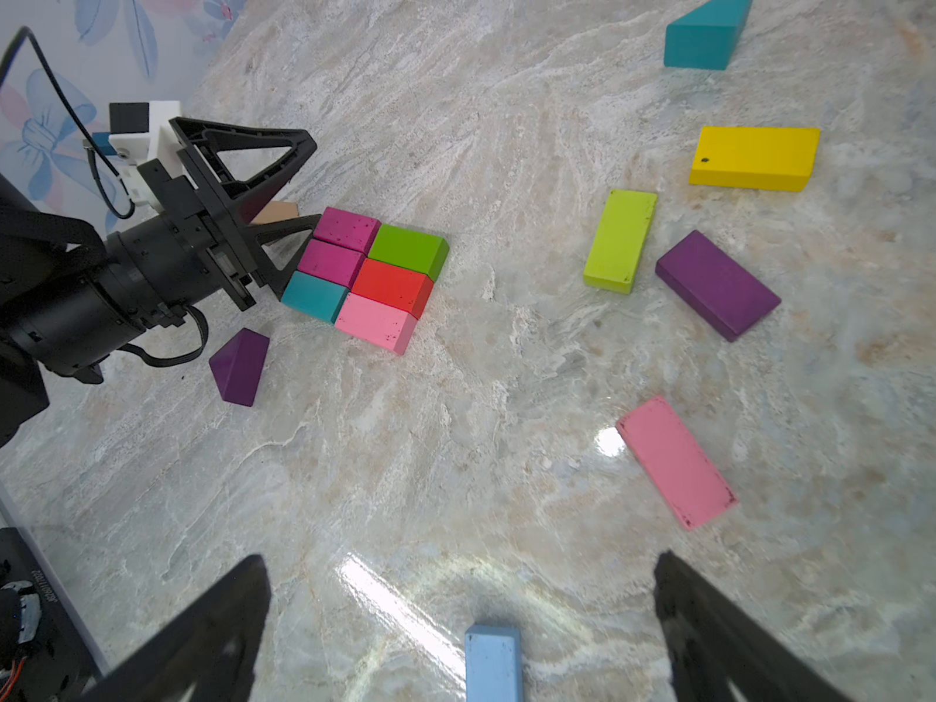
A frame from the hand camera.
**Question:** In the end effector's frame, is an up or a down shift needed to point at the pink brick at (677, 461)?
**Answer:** down

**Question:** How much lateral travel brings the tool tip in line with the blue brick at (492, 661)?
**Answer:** 1.2cm to the right

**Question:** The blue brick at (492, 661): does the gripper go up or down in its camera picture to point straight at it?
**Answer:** down

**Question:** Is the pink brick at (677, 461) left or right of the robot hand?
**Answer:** right

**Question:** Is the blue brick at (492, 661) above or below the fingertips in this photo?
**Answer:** below

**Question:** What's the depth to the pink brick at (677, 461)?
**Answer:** 20.6cm

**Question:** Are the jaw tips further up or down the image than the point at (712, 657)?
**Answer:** up

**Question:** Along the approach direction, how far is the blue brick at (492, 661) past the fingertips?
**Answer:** 5.6cm

